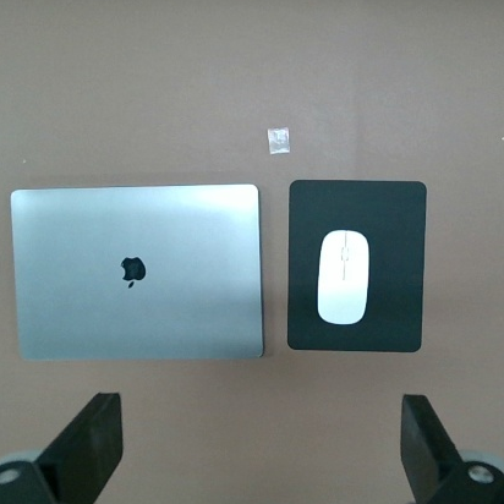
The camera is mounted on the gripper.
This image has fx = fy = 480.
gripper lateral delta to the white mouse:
right 2.8 inches
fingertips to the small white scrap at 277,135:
17.2 inches
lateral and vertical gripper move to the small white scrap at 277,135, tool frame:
left 0.3 inches / up 5.3 inches
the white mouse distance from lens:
22.6 inches
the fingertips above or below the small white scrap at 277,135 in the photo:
below
